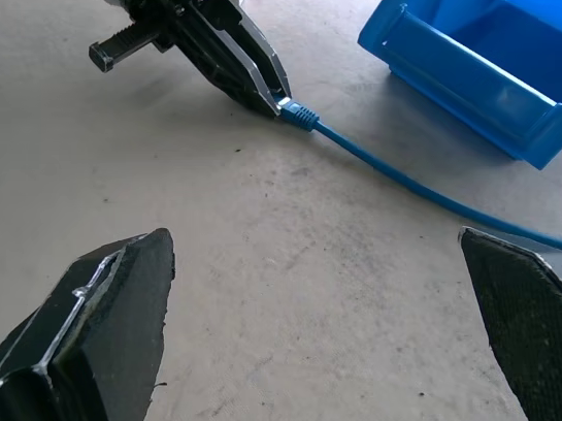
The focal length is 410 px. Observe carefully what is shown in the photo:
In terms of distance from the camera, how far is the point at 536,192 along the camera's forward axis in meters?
0.21

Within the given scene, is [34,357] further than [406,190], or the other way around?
[406,190]

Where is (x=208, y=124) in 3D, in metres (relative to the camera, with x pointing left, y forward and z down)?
(0.039, 0.220, -0.047)

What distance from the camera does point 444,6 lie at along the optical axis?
25.9cm

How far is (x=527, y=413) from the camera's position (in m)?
0.08

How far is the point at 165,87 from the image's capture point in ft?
0.76

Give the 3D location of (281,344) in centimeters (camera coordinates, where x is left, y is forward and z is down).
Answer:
(0.0, 15.9, 5.2)

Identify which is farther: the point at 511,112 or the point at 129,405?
the point at 511,112

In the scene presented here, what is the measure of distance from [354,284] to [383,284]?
12 millimetres

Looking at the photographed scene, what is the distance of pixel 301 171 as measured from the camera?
0.21 m

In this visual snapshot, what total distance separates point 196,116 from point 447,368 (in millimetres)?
170

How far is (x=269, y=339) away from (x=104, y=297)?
104 millimetres

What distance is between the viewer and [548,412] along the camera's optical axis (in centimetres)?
7.1

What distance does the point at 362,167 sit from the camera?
8.40 inches

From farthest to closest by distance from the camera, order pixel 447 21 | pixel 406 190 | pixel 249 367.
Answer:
pixel 447 21
pixel 406 190
pixel 249 367

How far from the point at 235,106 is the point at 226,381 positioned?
0.14 metres

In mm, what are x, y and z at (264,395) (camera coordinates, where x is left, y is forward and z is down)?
(6, 148, 67)

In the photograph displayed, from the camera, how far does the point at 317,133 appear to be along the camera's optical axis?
0.23 m

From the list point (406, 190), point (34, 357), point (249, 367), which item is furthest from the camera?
point (406, 190)

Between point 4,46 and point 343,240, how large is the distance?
238 millimetres

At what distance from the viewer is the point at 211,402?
14.5 cm

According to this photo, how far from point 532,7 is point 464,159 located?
0.16m

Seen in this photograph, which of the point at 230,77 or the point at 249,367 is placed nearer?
the point at 249,367
